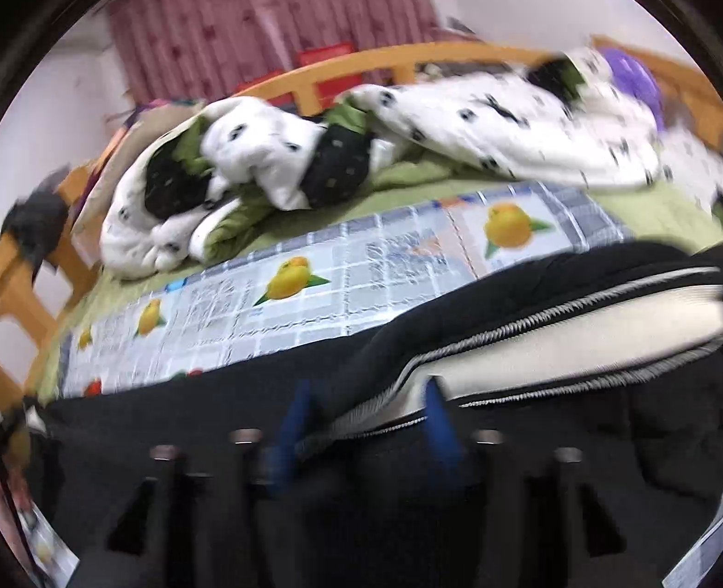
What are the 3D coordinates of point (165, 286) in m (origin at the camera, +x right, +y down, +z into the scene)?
(-0.321, -0.017, 0.385)

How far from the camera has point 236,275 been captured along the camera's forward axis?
1.126 ft

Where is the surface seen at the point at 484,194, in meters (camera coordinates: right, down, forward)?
(0.147, -0.122, 0.307)

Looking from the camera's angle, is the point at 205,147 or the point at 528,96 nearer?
the point at 205,147

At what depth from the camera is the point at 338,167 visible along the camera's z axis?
0.361 meters

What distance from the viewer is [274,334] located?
25.8 cm

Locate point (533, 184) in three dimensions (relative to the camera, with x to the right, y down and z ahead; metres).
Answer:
(0.214, -0.141, 0.292)

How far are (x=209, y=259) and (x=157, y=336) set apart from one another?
0.139 metres

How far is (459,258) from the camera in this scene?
0.262 meters

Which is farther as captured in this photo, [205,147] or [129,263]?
[129,263]

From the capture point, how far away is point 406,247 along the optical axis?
29.2cm

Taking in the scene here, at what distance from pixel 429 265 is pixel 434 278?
19 millimetres

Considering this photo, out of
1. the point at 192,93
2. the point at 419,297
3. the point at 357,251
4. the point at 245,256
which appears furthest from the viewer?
the point at 192,93

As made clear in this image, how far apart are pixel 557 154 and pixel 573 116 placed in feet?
1.047

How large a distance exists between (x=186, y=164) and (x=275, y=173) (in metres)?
0.156

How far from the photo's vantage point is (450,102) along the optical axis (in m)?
0.378

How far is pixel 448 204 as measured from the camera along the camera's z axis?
12.36 inches

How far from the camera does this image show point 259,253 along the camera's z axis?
0.356 m

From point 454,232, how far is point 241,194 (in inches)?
12.16

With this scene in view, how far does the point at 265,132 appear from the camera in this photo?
0.295 m

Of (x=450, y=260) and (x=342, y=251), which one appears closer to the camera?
(x=450, y=260)

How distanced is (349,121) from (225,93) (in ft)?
6.263

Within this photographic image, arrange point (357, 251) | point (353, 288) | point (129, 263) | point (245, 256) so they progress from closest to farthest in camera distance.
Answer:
point (353, 288), point (357, 251), point (245, 256), point (129, 263)
